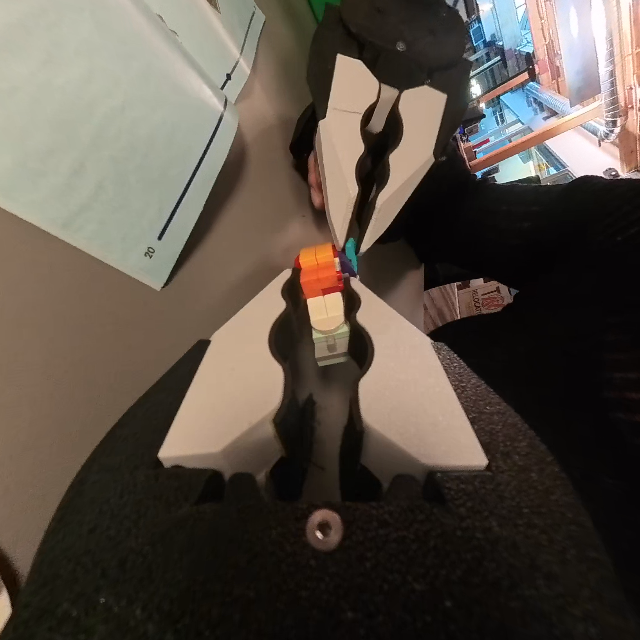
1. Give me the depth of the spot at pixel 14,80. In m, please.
~0.083 m
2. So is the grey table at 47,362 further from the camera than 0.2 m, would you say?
No
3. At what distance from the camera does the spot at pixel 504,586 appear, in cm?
~4.5 cm
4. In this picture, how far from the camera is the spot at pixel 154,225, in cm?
~10.9 cm
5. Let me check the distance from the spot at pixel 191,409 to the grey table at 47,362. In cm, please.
~4.0 cm
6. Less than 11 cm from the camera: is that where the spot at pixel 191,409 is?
Yes
